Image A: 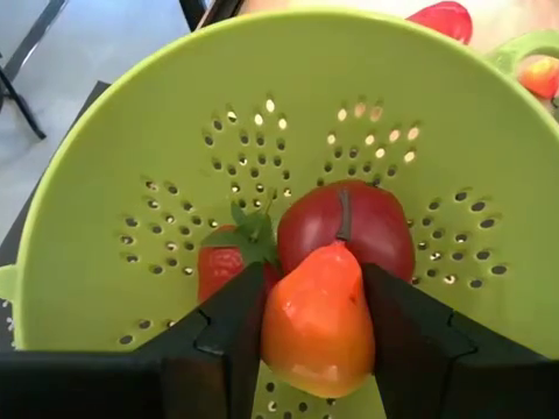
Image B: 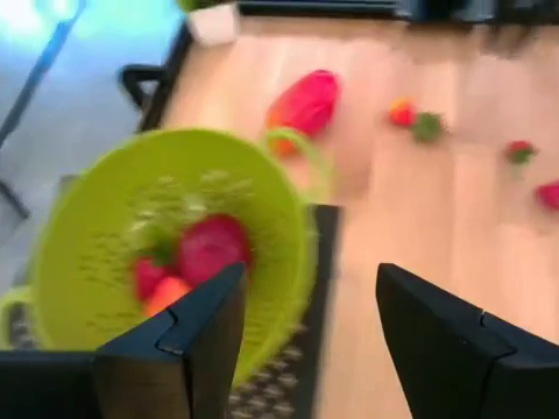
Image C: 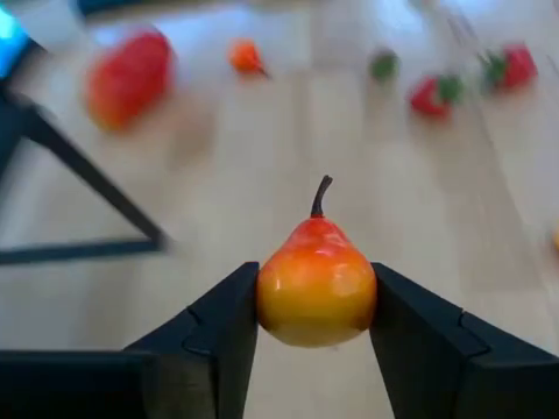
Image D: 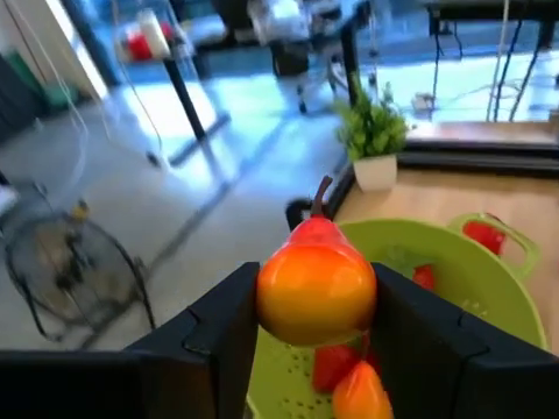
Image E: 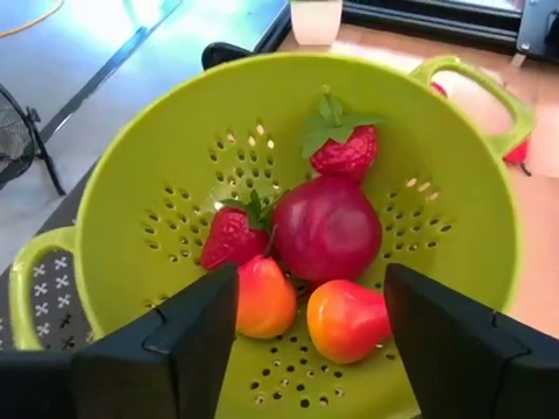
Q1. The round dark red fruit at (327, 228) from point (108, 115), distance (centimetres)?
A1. About 179.9 cm

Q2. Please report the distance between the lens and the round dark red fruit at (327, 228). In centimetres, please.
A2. About 14.9 cm

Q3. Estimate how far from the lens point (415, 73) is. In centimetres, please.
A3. About 16.1 cm

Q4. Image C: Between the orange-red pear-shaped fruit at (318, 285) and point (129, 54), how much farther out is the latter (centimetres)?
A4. About 29.1 cm

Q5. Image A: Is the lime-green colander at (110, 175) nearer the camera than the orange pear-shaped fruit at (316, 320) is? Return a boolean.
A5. False

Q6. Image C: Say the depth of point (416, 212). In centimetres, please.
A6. About 27.7 cm

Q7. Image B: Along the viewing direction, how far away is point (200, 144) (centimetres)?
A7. About 23.1 cm

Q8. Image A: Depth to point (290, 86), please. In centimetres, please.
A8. About 13.6 cm

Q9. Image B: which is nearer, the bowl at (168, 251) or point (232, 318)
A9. Point (232, 318)

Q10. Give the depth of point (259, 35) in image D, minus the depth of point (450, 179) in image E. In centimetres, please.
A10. 189.2 cm

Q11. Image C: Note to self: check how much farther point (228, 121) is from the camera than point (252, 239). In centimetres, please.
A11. About 7.6 cm

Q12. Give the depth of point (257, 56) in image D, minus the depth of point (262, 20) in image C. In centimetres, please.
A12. 331.6 cm

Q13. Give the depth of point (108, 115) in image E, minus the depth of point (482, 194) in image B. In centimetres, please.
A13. 127.8 cm

